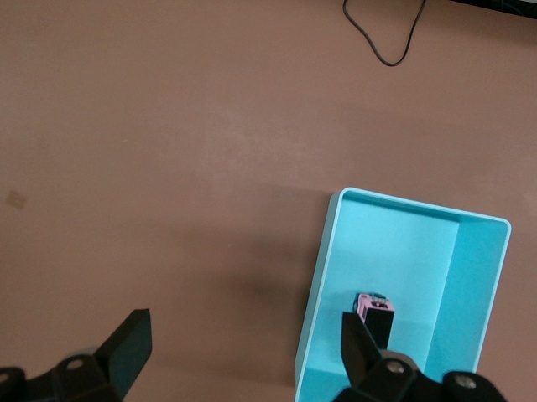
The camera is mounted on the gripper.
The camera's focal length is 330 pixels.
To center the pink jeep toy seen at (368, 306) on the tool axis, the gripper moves 16 cm right and 14 cm down.
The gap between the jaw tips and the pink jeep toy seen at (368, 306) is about 38 cm.
